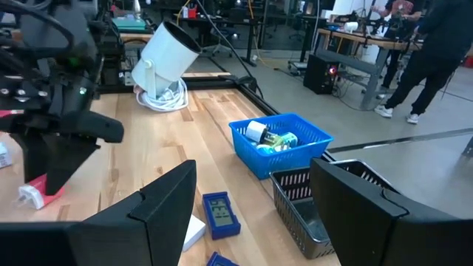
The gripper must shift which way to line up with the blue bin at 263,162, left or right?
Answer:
right
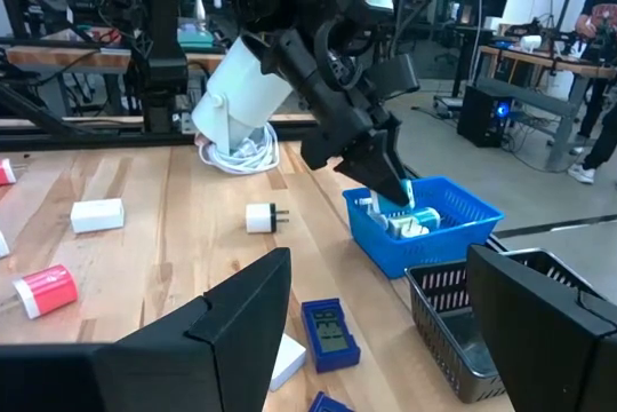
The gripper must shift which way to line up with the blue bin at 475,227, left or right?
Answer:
right
